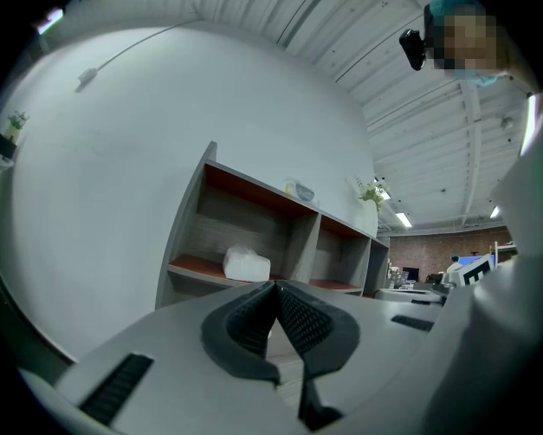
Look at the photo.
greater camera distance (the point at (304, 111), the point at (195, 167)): the point at (304, 111)
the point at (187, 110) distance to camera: 33.6 centimetres
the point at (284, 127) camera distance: 49.7 centimetres
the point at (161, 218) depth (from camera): 28.9 centimetres
